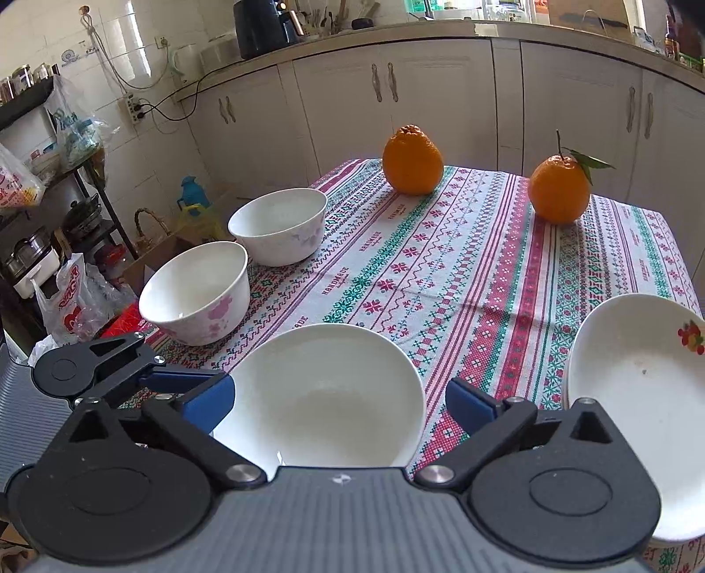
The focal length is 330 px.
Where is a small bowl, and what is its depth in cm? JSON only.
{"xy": [270, 243], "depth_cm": 30.5}
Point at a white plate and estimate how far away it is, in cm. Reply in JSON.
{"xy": [324, 395], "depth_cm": 18.3}
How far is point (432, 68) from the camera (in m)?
0.812
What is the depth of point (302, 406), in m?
0.182
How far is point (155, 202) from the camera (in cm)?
153.5
